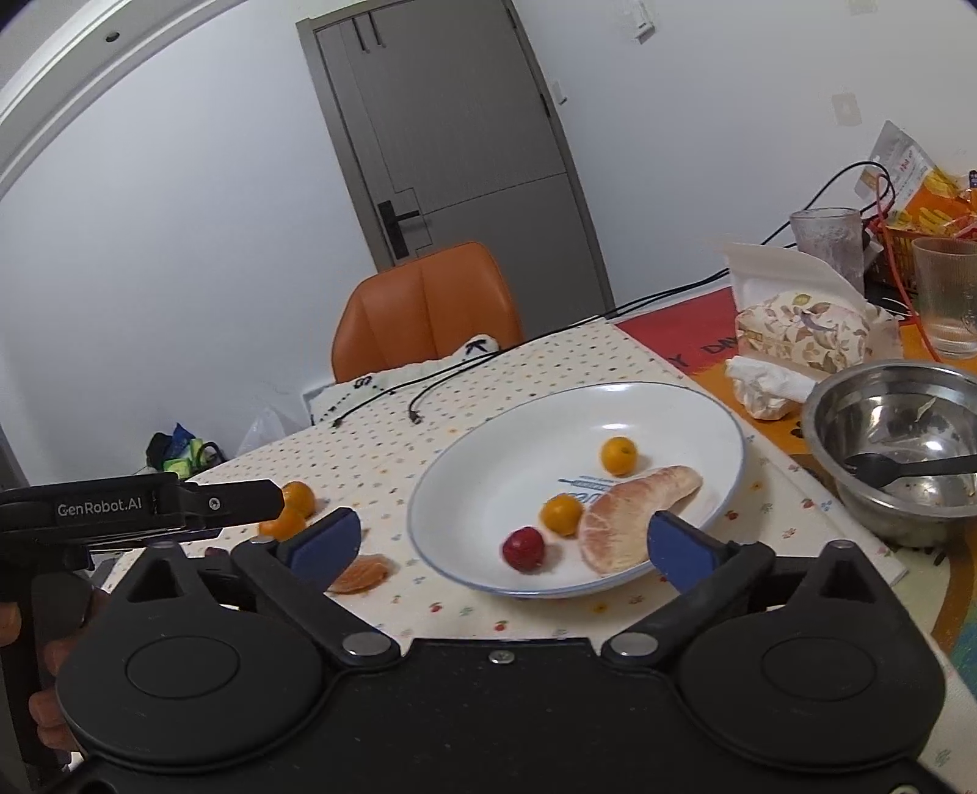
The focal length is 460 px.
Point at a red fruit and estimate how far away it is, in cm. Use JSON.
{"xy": [524, 548], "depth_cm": 23.7}
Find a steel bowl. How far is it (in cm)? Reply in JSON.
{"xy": [880, 428], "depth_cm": 20.8}
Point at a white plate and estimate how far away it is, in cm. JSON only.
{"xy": [489, 465], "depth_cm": 33.9}
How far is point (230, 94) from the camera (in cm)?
133.5
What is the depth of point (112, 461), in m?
1.74
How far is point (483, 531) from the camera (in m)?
0.29
